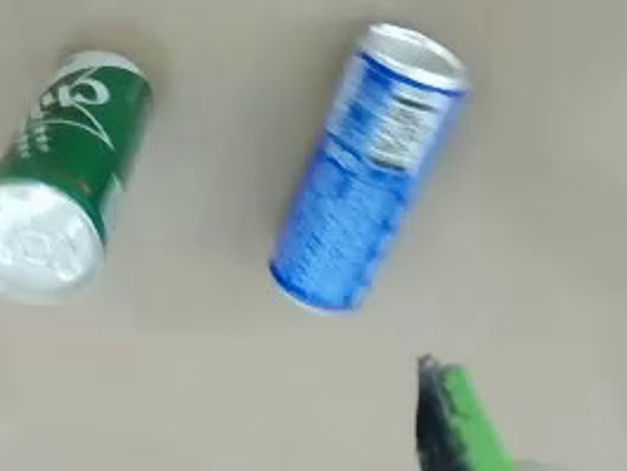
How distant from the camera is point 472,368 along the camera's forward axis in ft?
1.68

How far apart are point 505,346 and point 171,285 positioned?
200mm

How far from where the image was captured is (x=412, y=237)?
45.2cm

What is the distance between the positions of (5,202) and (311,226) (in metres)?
0.15

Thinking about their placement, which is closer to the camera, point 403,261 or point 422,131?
point 422,131

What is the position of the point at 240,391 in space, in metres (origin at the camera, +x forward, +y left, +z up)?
(0.520, 0.044, -0.097)

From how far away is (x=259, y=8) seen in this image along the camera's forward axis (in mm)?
377

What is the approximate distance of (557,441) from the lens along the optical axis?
55.3cm

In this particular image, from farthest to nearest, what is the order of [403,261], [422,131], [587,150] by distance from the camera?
[403,261] > [587,150] > [422,131]

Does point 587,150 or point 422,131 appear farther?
point 587,150

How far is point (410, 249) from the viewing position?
458 millimetres

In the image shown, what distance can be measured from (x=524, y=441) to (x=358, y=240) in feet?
0.80

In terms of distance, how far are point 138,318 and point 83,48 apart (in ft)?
0.55

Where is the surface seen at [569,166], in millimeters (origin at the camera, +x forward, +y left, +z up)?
(428, -133, 34)

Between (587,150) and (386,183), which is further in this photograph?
(587,150)

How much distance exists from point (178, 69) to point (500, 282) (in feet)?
0.70

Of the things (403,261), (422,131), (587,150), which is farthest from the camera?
(403,261)

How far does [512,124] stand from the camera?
414mm

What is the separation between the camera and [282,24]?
383 millimetres

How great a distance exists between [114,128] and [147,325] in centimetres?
18.2

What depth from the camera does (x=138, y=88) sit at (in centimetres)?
37.7

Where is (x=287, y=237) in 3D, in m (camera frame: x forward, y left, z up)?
(0.411, 0.012, -0.001)

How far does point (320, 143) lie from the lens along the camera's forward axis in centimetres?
38.8
